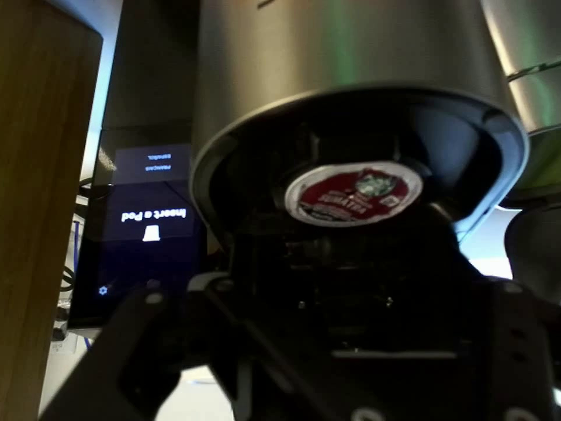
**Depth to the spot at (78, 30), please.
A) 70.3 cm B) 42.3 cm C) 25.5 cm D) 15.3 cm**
B) 42.3 cm

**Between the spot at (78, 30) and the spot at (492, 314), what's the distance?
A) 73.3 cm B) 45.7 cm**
B) 45.7 cm

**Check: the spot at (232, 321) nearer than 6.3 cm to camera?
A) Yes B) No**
B) No

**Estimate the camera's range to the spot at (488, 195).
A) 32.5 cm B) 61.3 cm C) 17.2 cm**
C) 17.2 cm

